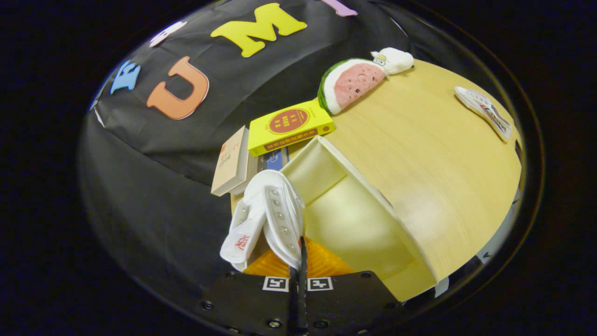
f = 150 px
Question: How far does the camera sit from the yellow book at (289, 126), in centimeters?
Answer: about 42.8 cm

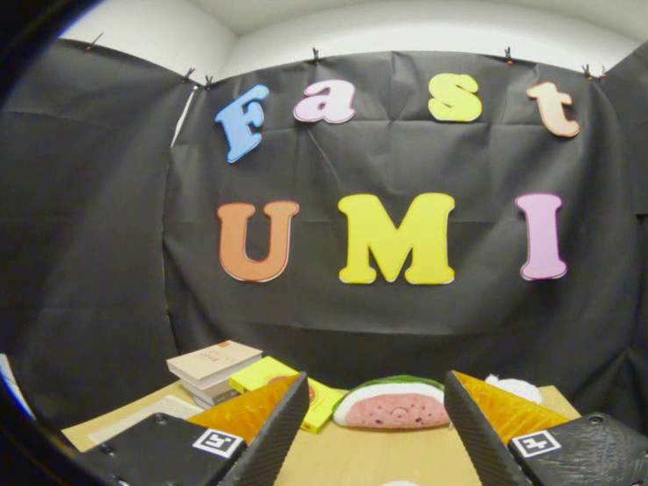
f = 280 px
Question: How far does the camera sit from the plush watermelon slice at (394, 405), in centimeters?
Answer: about 49.3 cm

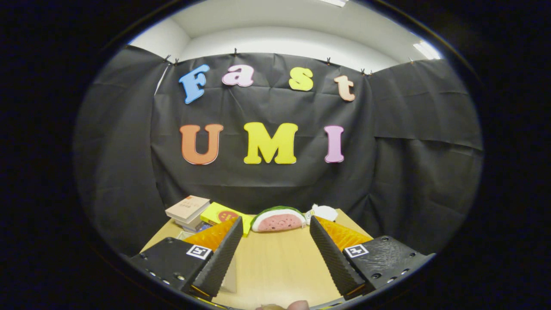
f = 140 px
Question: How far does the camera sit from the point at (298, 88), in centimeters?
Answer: about 88.3 cm

